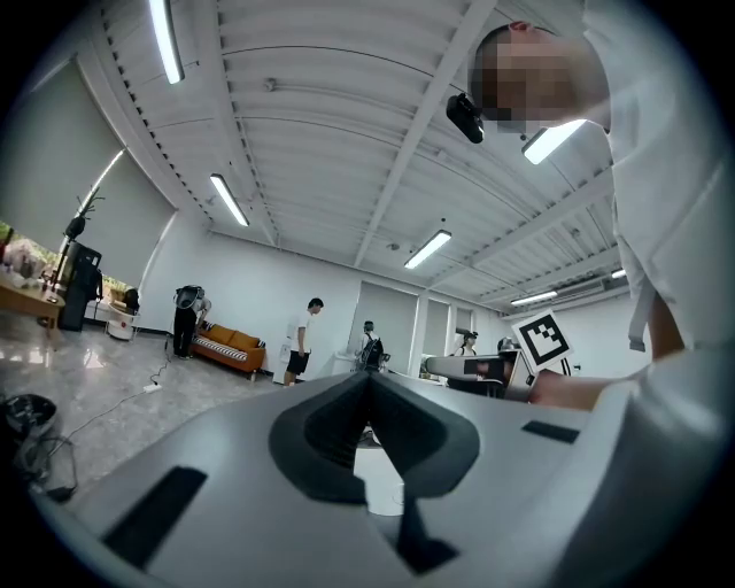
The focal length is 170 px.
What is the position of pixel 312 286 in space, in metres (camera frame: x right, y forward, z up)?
(-1.180, 3.666, 0.105)

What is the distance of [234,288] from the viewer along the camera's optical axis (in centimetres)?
323.1

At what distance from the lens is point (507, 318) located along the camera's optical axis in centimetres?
451.1

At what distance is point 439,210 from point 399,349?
9.715ft

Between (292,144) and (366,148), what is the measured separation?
837 millimetres

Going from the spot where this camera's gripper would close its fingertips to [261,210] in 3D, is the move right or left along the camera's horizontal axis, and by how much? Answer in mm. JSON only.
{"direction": "left", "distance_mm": 1821}

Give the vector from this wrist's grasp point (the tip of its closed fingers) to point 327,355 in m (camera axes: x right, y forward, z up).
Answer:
(-0.809, 3.250, -1.256)

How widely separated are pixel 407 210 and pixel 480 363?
238.0 cm

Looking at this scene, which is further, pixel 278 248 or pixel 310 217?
pixel 278 248

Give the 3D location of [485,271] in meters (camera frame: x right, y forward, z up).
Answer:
(2.466, 3.202, 0.413)

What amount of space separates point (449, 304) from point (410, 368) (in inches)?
78.88

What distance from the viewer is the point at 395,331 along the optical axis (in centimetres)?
387.5

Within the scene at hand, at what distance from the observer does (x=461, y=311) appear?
4.476 m

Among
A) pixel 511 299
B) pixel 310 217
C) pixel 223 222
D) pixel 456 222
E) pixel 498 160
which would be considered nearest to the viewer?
pixel 498 160

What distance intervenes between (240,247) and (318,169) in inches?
116.02

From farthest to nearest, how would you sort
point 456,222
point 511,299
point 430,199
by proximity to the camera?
point 511,299 > point 456,222 > point 430,199

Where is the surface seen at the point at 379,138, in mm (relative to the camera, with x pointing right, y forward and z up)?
(118, 1331, 1461)

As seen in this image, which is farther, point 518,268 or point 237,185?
point 518,268

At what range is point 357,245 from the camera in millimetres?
3309

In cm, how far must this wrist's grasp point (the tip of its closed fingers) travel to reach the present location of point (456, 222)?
263.2

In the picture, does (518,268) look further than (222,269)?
No

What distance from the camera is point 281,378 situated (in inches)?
108.39

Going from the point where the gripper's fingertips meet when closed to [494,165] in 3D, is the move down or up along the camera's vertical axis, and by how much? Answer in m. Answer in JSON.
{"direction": "up", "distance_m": 1.313}

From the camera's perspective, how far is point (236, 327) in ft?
10.026

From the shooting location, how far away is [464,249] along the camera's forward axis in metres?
2.713

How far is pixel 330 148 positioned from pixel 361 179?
1.673ft

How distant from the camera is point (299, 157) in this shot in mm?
1646
